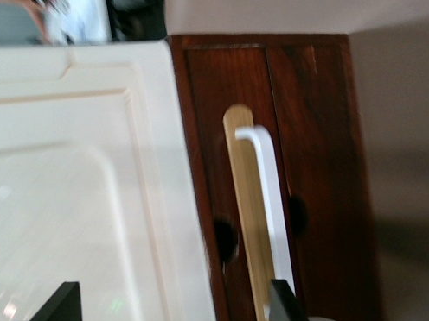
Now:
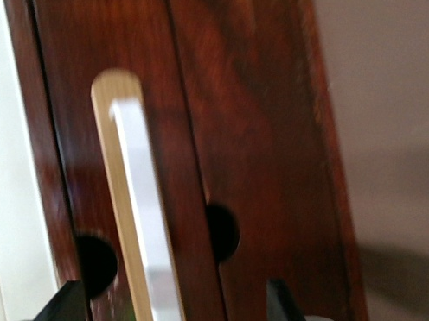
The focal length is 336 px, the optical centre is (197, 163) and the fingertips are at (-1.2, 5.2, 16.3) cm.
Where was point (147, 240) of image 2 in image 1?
[274, 220]
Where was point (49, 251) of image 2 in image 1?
[200, 230]
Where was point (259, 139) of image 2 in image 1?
[319, 152]
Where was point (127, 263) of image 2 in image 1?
[245, 238]
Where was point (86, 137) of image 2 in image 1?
[219, 151]
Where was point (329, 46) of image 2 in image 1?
[361, 85]
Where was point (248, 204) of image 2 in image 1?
[313, 197]
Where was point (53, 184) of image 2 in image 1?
[201, 184]
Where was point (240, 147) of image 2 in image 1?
[308, 158]
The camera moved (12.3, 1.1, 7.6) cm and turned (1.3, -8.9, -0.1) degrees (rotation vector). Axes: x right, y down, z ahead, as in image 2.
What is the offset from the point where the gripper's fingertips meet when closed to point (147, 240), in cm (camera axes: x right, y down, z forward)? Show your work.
In image 1: (274, 220)
Lens distortion: small
Corrected for the turn = (274, 220) rotated by (-1.3, 8.9, 0.1) degrees = (332, 231)
Disparity in x = 332 - 147 = 185 px
Pixels from centre = 332 - 197 = 135 px
Depth = (focal length * move right - pixels from centre * move ahead) / disparity = (336 * 12.3 - 135 * 7.6) / 185 = (4132.8 - 1026) / 185 = 3106.8 / 185 = 16.8 cm
Right of the camera = (x - centre x) * depth / focal length = (147 - 197) * 16.8 / 336 = -2.5 cm
Down from the camera = (y - centre y) * depth / focal length = (240 - 163) * 16.8 / 336 = 3.9 cm
From the fingertips = (right, down, depth) - fingertips = (-2.5, 3.9, 16.8) - (-1.2, 5.2, 16.3) = (-1.3, -1.3, 0.5) cm
If I closed now, would that point be between the fingertips? maybe
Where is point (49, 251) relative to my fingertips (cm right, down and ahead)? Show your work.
In image 1: (200, 230)
Lens distortion: small
Corrected for the turn = (200, 230) rotated by (-1.3, 8.9, 0.1) degrees = (253, 239)
Disparity in x = 253 - 49 = 204 px
Pixels from centre = 253 - 197 = 56 px
Depth = (focal length * move right - pixels from centre * move ahead) / disparity = (336 * 12.3 - 56 * 7.6) / 204 = (4132.8 - 425.6) / 204 = 3707.2 / 204 = 18.2 cm
Right of the camera = (x - centre x) * depth / focal length = (49 - 197) * 18.2 / 336 = -8.0 cm
Down from the camera = (y - centre y) * depth / focal length = (251 - 163) * 18.2 / 336 = 4.8 cm
From the fingertips = (right, down, depth) - fingertips = (-8.0, 4.8, 18.2) - (-1.2, 5.2, 16.3) = (-6.8, -0.4, 1.9) cm
If I closed now, would that point be between the fingertips? no
